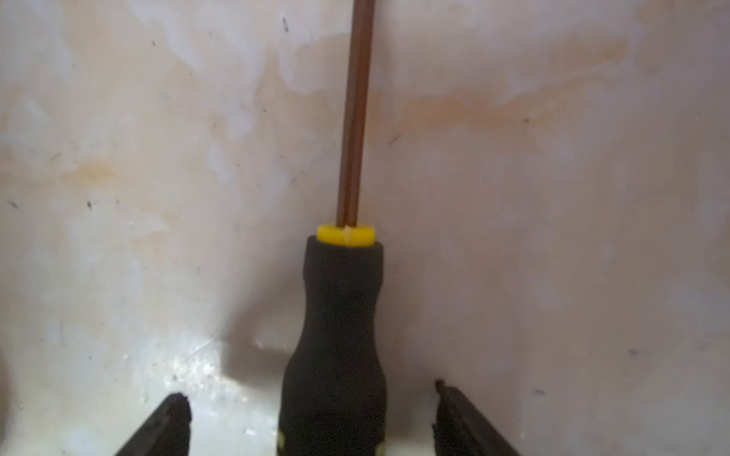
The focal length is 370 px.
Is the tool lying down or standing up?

It is lying down flat on the surface.

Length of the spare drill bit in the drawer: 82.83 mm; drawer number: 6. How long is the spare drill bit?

The spare drill bit is 82.83 mm long.

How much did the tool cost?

I can't tell its price from the photo.

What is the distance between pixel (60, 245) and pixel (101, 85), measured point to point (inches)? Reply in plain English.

roughly 1.8 in

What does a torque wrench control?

It controls how much turning force is applied to a fastener such as a bolt or nut.

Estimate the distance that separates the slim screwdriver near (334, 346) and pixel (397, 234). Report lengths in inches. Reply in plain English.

About 1.1 in.

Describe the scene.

A screwdriver with a black handle, a yellow collar and a brownish shaft lies on a pale, glossy surface with tan blotches and small dark specks. Two dark gripper fingertips show at the bottom edge, on either side of the handle.

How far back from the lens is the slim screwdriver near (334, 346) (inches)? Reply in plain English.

3.3 in or so.

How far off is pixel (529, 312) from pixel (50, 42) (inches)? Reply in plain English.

My estimate is 5.5 in.

